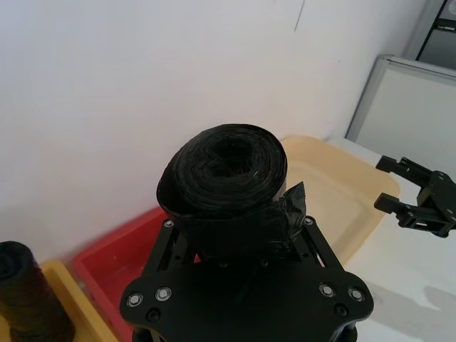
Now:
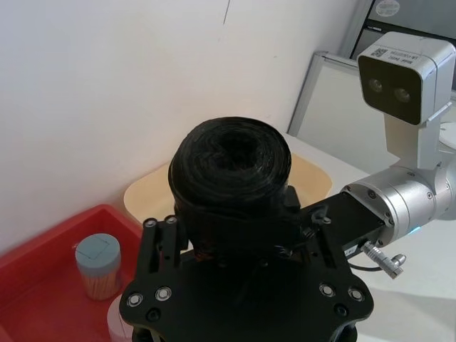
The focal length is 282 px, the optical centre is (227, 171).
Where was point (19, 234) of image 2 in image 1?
[114, 222]
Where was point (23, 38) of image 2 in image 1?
[137, 52]
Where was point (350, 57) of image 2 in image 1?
[416, 59]
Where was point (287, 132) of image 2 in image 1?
[345, 137]
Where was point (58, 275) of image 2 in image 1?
[140, 261]
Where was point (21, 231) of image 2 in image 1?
[115, 219]
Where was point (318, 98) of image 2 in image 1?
[380, 103]
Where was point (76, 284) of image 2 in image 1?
hidden
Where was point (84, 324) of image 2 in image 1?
hidden
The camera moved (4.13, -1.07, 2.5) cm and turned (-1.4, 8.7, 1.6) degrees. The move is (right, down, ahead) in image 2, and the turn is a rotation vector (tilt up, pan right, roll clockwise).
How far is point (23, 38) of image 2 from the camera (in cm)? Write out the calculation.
Same point in image 1: (137, 52)
Lens distortion: small
With the camera's turn undone = (137, 52) rotated by (1.4, -8.7, -1.6) degrees = (82, 39)
Parallax in x = 82 - 23 = 59 px
Pixels from centre = 82 - 227 = -145 px
Depth = (focal length * move right - pixels from centre * move ahead) / parallax = (282 * 4.13 - (-145) * 2.5) / 59 = (1164.66 - (-362.5)) / 59 = 1527.16 / 59 = 25.9 cm
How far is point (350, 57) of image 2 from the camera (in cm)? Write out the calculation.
Same point in image 1: (416, 59)
Lens distortion: small
With the camera's turn undone = (416, 59) rotated by (1.4, -8.7, -1.6) degrees = (358, 56)
Parallax in x = 358 - 350 = 8 px, too small to triangulate
Estimated depth ≈ 90.6 cm
